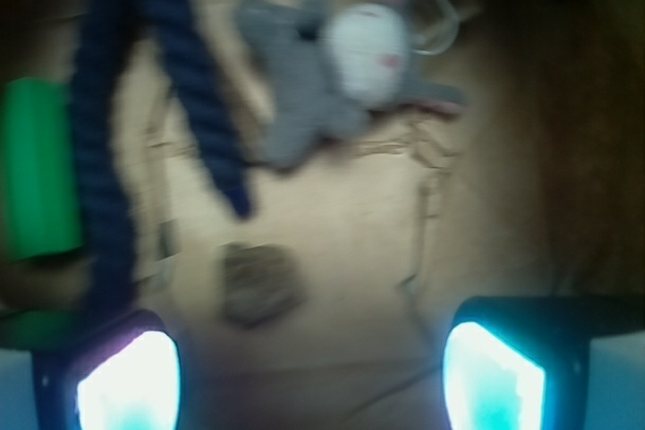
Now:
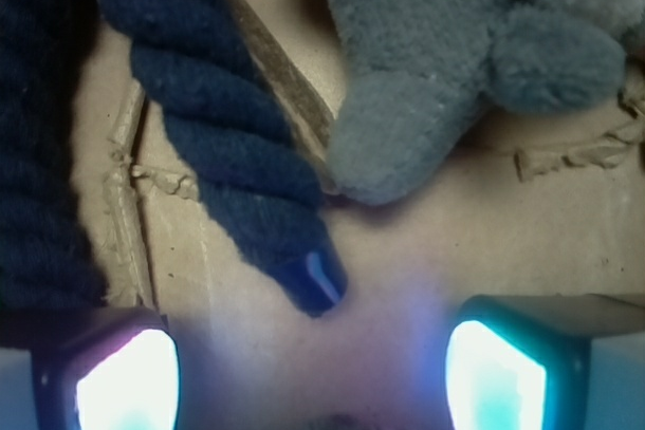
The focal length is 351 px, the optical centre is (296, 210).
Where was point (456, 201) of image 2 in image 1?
[323, 165]
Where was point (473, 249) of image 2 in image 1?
[329, 189]
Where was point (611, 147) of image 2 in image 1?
[399, 144]
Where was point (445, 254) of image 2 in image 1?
[316, 190]
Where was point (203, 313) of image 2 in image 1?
[196, 215]
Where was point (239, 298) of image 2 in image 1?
[215, 208]
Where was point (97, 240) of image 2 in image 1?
[138, 176]
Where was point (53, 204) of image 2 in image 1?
[116, 155]
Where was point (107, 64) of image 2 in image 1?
[142, 78]
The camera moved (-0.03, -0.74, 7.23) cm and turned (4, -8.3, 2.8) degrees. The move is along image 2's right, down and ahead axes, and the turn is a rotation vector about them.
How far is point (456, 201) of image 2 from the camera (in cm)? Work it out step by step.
In image 1: (323, 165)
Lens distortion: small
With the camera's turn undone = (323, 165) rotated by (-4, 8.3, -2.8) degrees = (373, 187)
Disparity in x = 373 − 456 = -83 px
Pixels from centre = 373 − 296 = 77 px
Depth = (focal length × move right − pixels from centre × move ahead) ÷ disparity = (351 × (-0.03) − 77 × 7.23) ÷ (-83) = (-10.53 − 556.71) ÷ (-83) = -567.24 ÷ (-83) = 6.8 cm
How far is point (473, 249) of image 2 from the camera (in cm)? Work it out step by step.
In image 1: (329, 189)
Lens distortion: small
With the camera's turn undone = (329, 189) rotated by (-4, 8.3, -2.8) degrees = (381, 210)
Disparity in x = 381 − 473 = -92 px
Pixels from centre = 381 − 296 = 85 px
Depth = (focal length × move right − pixels from centre × move ahead) ÷ disparity = (351 × (-0.03) − 85 × 7.23) ÷ (-92) = (-10.53 − 614.55) ÷ (-92) = -625.08 ÷ (-92) = 6.8 cm
